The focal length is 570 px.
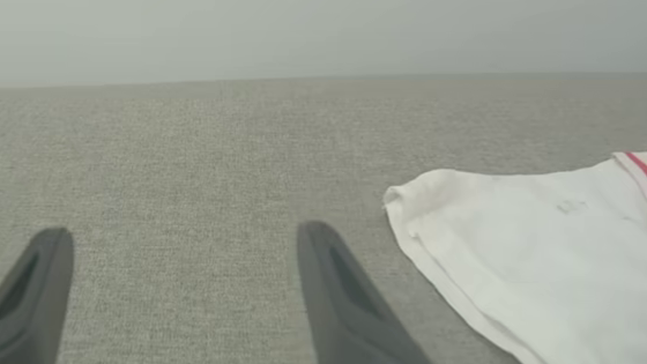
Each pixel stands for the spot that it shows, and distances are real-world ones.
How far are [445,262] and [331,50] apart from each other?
402 millimetres

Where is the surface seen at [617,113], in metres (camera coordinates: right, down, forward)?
(0.173, -0.040, 0.375)

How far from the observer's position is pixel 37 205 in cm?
25.8

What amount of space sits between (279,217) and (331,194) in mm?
32

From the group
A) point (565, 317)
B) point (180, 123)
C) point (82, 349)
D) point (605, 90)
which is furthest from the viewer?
point (605, 90)

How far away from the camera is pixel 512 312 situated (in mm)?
217

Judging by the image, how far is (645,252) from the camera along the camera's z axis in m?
0.241

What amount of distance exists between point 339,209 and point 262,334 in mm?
83

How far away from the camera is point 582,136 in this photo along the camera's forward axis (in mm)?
343

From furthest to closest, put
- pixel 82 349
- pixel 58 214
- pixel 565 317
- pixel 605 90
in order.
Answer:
1. pixel 605 90
2. pixel 58 214
3. pixel 565 317
4. pixel 82 349

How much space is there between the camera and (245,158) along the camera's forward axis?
12.00 inches

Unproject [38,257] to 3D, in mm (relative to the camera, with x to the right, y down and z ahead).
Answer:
(-47, 12, 86)

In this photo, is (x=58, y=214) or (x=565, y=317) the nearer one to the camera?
(x=565, y=317)

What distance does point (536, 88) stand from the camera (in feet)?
1.346

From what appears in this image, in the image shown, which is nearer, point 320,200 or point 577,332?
point 577,332

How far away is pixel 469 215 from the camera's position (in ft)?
0.877

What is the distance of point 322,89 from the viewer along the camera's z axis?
1.338ft

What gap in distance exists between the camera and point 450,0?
589mm

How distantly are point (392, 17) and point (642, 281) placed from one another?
41.8 cm

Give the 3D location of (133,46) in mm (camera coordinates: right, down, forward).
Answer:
(-199, -143, 571)

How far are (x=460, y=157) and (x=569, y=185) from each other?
2.03 inches

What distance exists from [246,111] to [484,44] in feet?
1.118

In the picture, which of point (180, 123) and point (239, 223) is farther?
point (180, 123)
